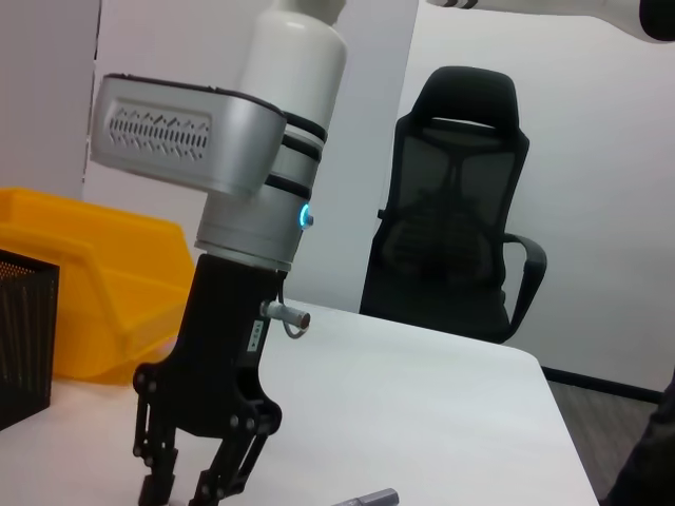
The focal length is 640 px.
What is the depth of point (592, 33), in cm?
247.9
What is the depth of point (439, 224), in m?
2.308
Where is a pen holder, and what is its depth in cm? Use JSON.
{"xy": [29, 281], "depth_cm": 43.0}
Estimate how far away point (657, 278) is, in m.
2.688
